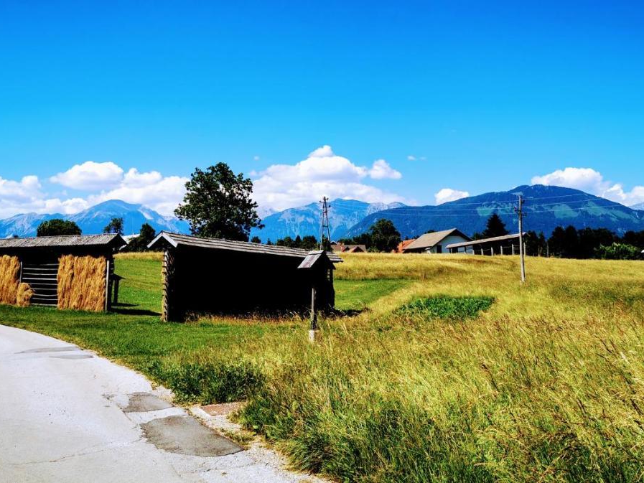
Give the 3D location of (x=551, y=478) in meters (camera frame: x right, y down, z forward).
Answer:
(1.81, 1.87, 3.66)

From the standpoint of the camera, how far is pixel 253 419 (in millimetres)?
6336

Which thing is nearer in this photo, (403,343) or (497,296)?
(403,343)

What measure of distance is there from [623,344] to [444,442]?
12.8 feet

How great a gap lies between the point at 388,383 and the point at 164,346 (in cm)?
904

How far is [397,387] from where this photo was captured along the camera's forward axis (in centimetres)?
599

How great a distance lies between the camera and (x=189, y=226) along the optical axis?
261 ft

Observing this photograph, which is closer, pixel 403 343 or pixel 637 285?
pixel 403 343

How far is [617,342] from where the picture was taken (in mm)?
6781

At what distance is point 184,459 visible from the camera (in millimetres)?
5281

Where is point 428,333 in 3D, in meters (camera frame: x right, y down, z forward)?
(2.18, 1.88, 9.48)

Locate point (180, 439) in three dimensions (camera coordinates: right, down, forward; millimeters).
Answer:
(-1808, 2535, 5951)

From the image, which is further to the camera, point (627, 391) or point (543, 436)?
point (627, 391)

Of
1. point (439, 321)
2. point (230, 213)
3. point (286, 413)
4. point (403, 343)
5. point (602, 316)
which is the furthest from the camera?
point (230, 213)

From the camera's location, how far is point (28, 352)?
1250 centimetres

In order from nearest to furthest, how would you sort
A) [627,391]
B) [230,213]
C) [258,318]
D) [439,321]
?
[627,391] → [439,321] → [258,318] → [230,213]

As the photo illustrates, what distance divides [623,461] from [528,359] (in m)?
2.77

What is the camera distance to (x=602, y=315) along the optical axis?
10621mm

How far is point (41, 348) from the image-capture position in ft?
43.7

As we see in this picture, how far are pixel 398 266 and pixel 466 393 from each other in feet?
145

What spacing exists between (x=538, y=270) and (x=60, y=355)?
1901 inches

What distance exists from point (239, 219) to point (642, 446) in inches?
2901

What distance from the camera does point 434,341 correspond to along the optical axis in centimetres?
834
